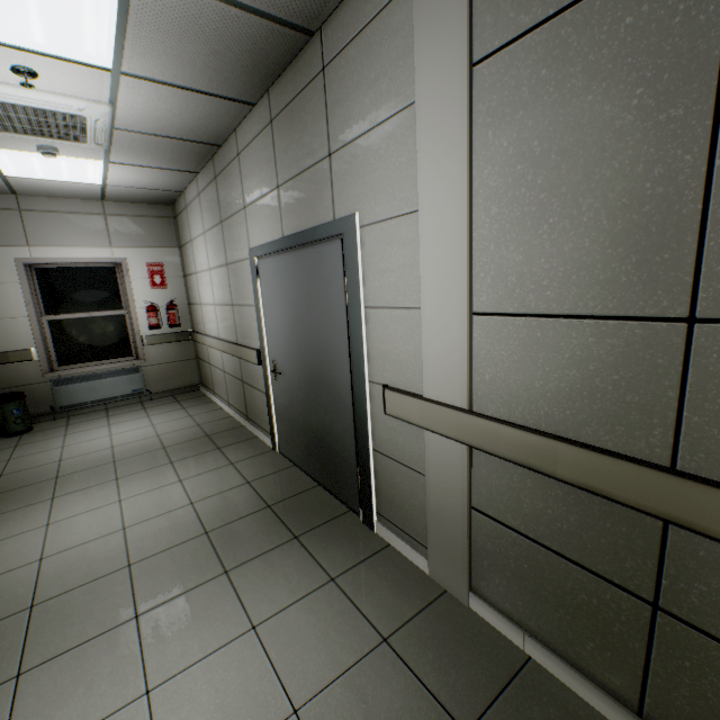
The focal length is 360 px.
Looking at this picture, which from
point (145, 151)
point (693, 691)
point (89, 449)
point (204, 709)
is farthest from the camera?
point (89, 449)

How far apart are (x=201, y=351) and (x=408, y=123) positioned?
18.1 feet

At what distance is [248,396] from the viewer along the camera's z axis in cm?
459

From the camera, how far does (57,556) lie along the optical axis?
258cm

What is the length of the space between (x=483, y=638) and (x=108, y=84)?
424 centimetres

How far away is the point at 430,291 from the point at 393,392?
0.64m

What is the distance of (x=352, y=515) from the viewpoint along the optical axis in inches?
111

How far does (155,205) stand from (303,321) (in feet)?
15.9

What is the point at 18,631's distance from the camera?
2000mm

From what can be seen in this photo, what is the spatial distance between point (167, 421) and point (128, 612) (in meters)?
3.53

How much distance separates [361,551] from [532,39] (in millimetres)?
2759

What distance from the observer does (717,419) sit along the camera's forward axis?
41.3 inches

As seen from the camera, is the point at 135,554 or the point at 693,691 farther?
the point at 135,554

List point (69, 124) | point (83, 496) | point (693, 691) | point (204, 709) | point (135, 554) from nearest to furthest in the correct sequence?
1. point (693, 691)
2. point (204, 709)
3. point (135, 554)
4. point (69, 124)
5. point (83, 496)

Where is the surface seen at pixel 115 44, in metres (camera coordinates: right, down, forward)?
(-1.51, -1.94, 2.21)

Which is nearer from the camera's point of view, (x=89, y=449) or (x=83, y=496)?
(x=83, y=496)

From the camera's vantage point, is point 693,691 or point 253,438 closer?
point 693,691

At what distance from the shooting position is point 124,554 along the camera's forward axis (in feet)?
8.39

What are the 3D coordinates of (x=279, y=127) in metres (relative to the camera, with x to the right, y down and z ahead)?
(-0.62, -1.80, 2.79)

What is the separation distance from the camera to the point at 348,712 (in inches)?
60.0

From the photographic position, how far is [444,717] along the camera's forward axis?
149 centimetres

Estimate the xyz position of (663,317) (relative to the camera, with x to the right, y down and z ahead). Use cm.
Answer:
(93, -13, 111)

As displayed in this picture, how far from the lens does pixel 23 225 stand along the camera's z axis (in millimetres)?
5152
